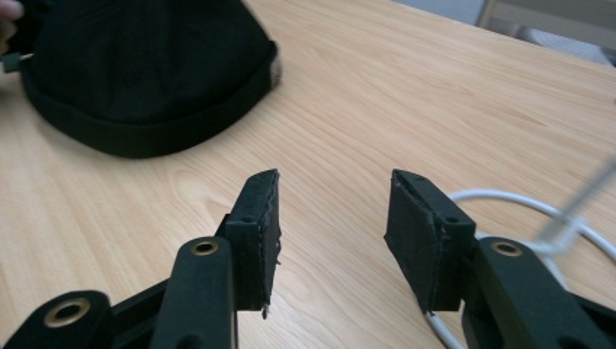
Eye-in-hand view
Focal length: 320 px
Operator: dist the spot at column 532, row 15 to the spot at column 533, row 99? [mm]
Robot: about 1165mm
Operator: What's the depth to the spot at column 339, row 112? [mm]
Robot: about 306mm
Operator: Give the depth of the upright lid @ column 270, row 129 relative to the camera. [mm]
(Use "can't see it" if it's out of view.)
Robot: can't see it
Operator: Determine whether the cap @ column 147, row 66 is located at a distance greater than 150mm from the camera. Answer yes or no. (Use "can't see it" if it's out of view.)
Robot: yes
